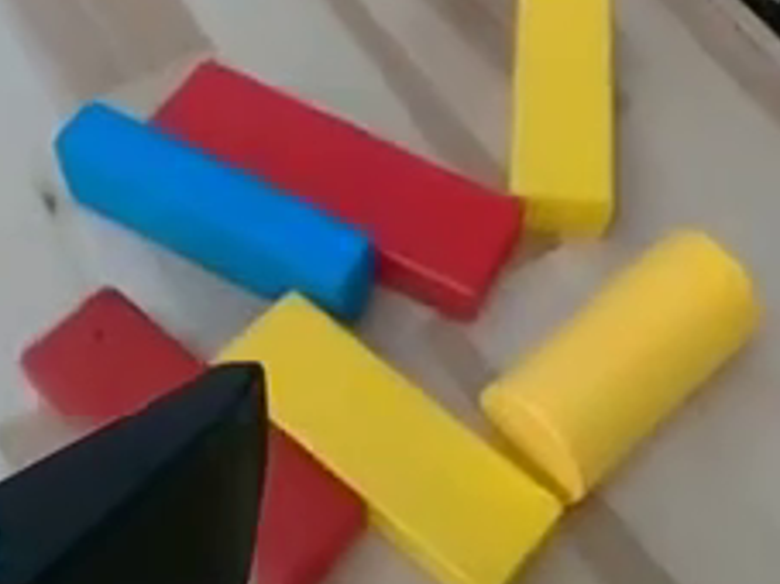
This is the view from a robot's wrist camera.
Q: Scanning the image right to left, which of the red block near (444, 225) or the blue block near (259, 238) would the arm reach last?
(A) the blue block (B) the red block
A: A
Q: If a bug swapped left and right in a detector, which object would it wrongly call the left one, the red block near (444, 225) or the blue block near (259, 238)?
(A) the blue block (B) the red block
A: B
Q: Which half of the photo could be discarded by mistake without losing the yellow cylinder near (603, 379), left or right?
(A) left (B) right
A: A
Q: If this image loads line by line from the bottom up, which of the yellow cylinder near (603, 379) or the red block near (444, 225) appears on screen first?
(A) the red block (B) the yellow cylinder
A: B
